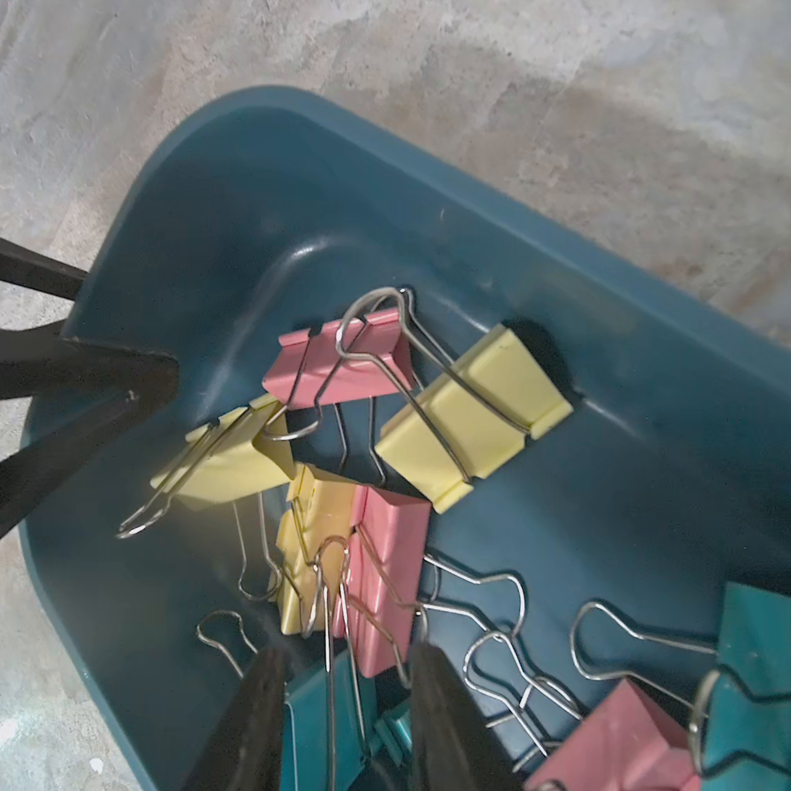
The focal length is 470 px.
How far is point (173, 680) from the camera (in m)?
0.149
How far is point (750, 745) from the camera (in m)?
0.104
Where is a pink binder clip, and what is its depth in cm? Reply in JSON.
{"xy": [388, 538], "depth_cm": 14.5}
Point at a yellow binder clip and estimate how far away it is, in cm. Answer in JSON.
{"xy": [490, 404], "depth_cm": 13.5}
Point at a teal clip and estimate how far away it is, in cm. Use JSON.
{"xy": [783, 724], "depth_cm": 10.2}
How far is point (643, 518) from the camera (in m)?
0.132
